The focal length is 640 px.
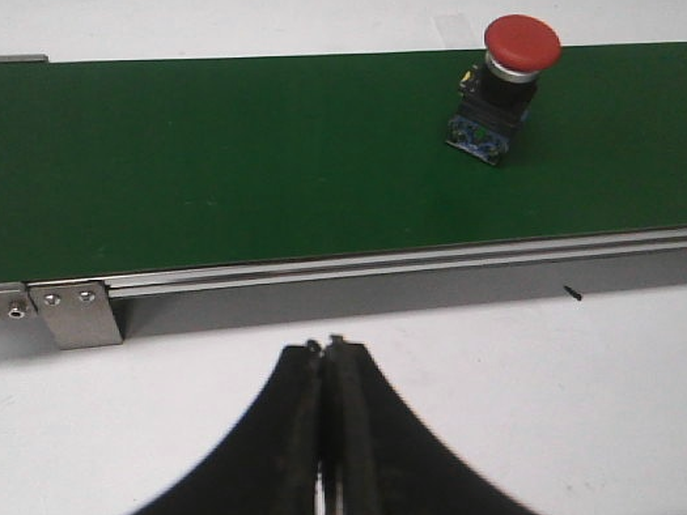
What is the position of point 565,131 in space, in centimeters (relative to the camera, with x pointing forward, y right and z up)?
(39.0, 13.3, 7.6)

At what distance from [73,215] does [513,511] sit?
0.978ft

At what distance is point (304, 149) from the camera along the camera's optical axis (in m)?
0.360

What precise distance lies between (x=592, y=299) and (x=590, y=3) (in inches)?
12.30

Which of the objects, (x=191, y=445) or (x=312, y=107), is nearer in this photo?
(x=191, y=445)

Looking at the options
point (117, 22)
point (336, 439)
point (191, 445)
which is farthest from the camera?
point (117, 22)

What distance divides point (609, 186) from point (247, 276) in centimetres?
21.0

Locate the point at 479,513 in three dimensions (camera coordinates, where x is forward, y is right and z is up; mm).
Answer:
(67, 14, -26)

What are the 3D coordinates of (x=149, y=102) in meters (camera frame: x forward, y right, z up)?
(0.365, -0.111, 0.089)

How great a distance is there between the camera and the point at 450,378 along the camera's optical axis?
0.373 m

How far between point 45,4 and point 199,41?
0.409ft

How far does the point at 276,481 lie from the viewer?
0.237ft

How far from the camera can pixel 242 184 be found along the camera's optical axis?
1.121 ft

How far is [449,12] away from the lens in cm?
55.2

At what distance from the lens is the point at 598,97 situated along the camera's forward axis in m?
0.409

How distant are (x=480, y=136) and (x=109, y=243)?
205 mm

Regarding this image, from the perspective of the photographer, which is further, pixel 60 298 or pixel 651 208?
pixel 651 208

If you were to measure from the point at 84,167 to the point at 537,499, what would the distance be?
29.4 cm

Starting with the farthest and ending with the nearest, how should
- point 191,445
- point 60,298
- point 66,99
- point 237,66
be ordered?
point 237,66
point 66,99
point 191,445
point 60,298

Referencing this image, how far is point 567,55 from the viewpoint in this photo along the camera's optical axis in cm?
42.7

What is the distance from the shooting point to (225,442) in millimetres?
82

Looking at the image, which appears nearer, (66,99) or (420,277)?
(66,99)

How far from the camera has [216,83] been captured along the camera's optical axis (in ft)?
1.245
